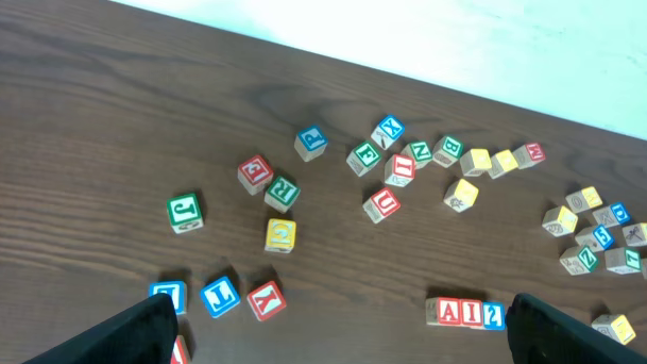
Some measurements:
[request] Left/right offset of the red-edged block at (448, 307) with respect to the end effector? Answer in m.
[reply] 0.128 to the right
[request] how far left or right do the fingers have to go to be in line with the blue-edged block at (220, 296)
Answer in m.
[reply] 0.118 to the left
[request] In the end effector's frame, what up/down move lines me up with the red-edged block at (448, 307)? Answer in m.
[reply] 0.225 down
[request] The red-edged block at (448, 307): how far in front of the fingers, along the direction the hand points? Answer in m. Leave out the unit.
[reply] 0.231
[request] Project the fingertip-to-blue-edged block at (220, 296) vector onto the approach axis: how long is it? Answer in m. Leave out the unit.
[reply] 0.190
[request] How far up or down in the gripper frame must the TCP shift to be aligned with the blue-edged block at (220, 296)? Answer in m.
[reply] 0.171 down
